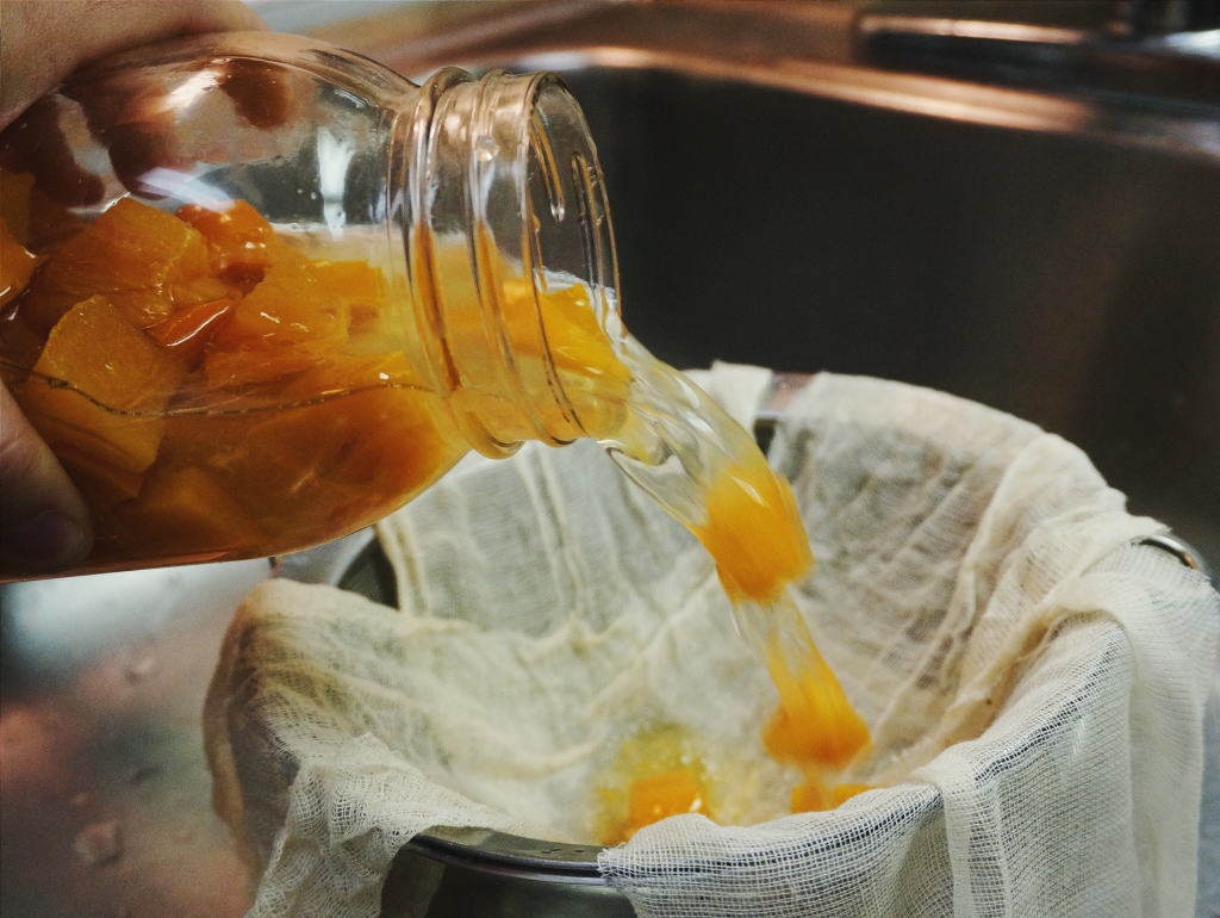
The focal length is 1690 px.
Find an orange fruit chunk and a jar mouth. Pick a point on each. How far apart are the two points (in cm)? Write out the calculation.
Orange fruit chunk: pixel (342, 451), depth ≈ 31.6 cm
Jar mouth: pixel (511, 253), depth ≈ 31.3 cm
Gap across the image ≈ 4.9 cm
Depth gap = 31.6 - 31.3 = 0.3 cm
Straight-line distance = √(gap across the image² + depth gap²) = √(4.9² + 0.3²) = 4.9 cm
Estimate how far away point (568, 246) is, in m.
0.345
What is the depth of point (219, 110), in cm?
32.1
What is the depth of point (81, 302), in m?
0.304
